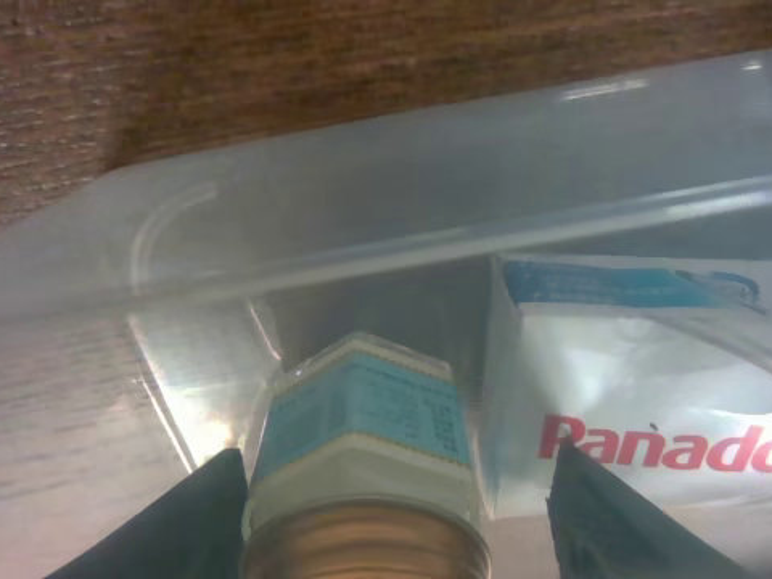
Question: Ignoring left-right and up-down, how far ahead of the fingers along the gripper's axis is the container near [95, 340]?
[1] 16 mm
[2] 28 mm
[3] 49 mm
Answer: [2] 28 mm

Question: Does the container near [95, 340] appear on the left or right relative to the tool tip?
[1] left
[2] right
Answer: [1] left

